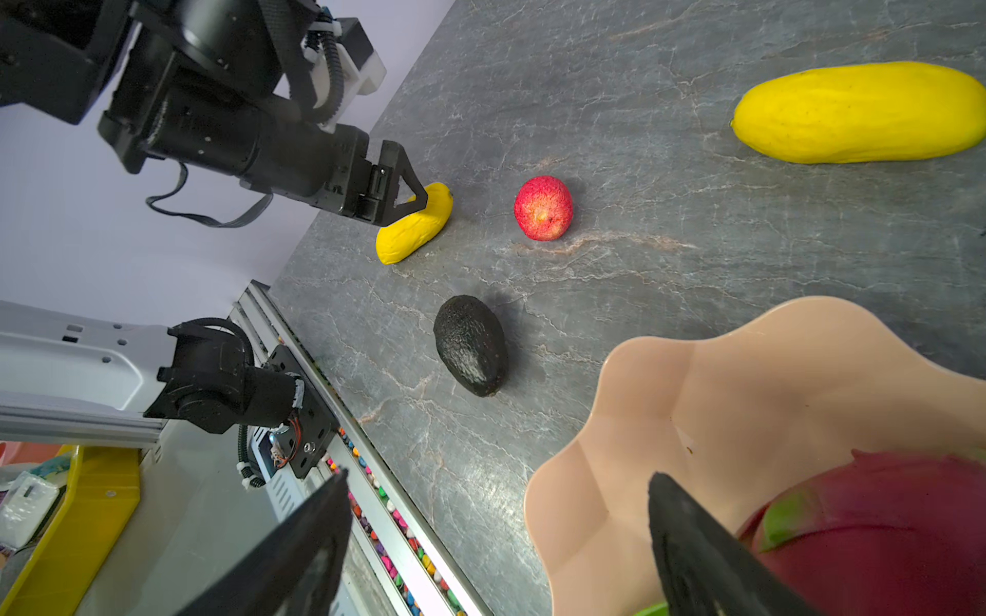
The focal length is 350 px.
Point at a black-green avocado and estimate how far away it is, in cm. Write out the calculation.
Pixel: (470, 343)
Opposite edges: (444, 303), (501, 384)
Apparent span = sqrt((501 - 444)**2 + (384 - 303)**2) = 99 px
True span ~ 8.4 cm
Depth = focal length * true span / apparent span = 350 * 8.4 / 99 = 29.7 cm
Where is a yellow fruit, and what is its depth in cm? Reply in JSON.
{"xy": [891, 110], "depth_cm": 20.4}
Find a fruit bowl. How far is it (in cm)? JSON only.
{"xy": [741, 411], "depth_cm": 19.9}
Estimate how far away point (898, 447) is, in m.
0.165
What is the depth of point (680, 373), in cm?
20.6
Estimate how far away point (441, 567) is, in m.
0.284
